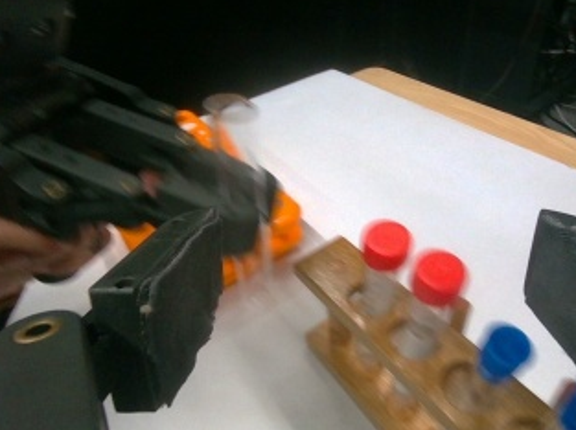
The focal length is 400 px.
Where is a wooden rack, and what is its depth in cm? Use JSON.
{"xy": [433, 377], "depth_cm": 16.7}
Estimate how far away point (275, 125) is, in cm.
52.6
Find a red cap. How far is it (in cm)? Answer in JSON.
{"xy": [387, 236], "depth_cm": 16.7}
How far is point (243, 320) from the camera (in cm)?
29.6
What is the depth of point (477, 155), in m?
0.445
